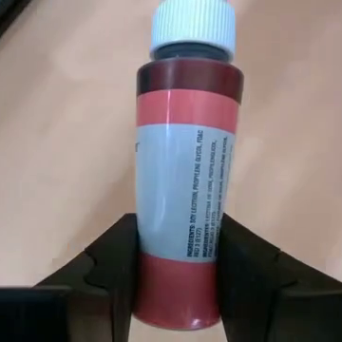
Which object has the greater depth, point (279, 179) or point (165, 243)?
A: point (279, 179)
B: point (165, 243)
-> A
What is the depth value of the small food coloring bottle near (186, 161)?
A: 4.7 cm
B: 8.9 cm
-> B
camera to point (47, 119) distance pls
A: 1.7 cm
B: 3.7 cm
C: 7.8 cm
D: 16.4 cm
-> D
I'd like the distance from the camera to point (236, 86).
A: 18.4 cm
B: 9.4 cm
C: 36.0 cm
-> B
What's the camera's distance to point (341, 70)?
A: 31.5 cm
B: 48.6 cm
C: 20.4 cm
-> C
Point (312, 128) — depth?
A: 31.9 cm
B: 19.8 cm
-> B
depth from camera for point (60, 249)
A: 77.9 cm
B: 16.4 cm
C: 46.3 cm
D: 27.5 cm
-> B
